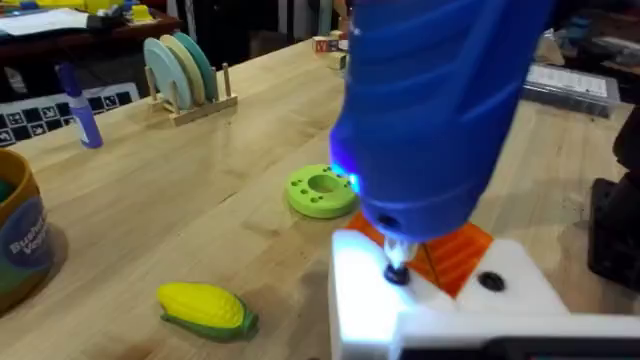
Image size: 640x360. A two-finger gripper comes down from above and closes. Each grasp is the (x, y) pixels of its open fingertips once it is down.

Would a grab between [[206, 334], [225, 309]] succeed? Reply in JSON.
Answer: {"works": false, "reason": "too_narrow"}

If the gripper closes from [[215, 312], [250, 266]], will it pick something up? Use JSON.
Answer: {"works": false, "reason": "finger_hits_object"}

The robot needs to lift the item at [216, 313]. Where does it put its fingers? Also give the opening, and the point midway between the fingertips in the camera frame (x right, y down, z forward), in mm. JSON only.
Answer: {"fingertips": [[154, 338], [257, 298]], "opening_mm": 87, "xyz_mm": [-92, 114, 310]}

